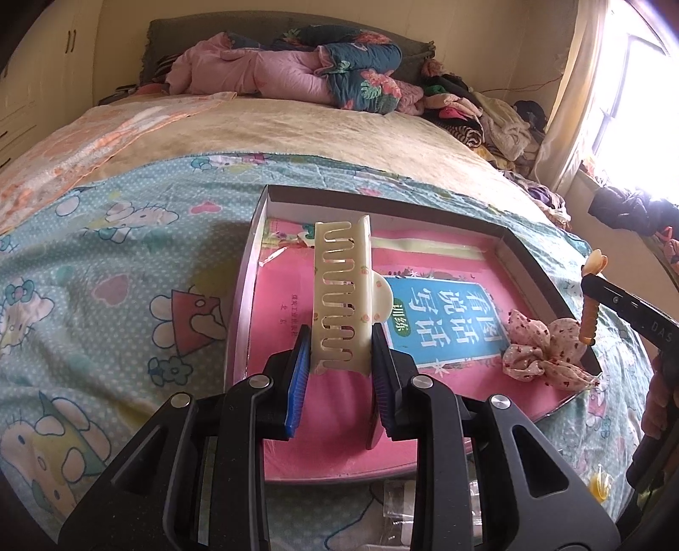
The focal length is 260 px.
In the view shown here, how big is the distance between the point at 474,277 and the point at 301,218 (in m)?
0.189

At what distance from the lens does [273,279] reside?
0.193 meters

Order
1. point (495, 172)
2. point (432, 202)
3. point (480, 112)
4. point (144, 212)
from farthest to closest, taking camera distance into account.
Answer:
point (480, 112)
point (495, 172)
point (432, 202)
point (144, 212)

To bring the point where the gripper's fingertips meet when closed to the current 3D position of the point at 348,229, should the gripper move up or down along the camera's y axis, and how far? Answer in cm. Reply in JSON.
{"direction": "up", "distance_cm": 5.3}

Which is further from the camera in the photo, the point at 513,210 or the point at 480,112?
the point at 480,112

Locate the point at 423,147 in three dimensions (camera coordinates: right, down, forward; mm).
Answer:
(252, -366, 693)

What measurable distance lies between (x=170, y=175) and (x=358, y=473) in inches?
14.26

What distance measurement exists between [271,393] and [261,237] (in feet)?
0.547

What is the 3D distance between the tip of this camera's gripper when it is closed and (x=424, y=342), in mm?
81

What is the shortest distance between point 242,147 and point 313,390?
1.269ft

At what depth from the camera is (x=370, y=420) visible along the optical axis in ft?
0.426

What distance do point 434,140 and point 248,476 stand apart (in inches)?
40.79

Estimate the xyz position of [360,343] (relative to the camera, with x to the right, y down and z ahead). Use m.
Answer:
(0.009, 0.031, 0.106)

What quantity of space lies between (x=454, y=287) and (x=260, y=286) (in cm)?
17.2

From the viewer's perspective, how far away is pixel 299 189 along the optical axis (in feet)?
0.776

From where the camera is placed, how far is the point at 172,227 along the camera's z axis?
0.199 m

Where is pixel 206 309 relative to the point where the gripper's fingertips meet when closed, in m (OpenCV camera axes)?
(-0.089, -0.008, 0.028)

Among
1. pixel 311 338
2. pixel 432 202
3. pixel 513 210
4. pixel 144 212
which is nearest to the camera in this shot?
pixel 311 338

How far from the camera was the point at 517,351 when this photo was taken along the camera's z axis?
16.7 cm

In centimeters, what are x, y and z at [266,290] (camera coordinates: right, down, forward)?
(-5.3, 1.5, 18.4)

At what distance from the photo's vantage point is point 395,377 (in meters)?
0.080

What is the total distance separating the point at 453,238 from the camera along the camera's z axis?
0.948 ft

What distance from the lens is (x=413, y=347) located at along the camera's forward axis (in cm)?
17.4

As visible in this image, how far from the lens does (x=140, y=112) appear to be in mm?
542

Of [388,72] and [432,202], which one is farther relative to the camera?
[388,72]

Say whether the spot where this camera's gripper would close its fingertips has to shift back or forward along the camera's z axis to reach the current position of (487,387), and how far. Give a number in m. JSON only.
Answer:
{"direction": "forward", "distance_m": 0.027}

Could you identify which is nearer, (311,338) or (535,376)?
(311,338)
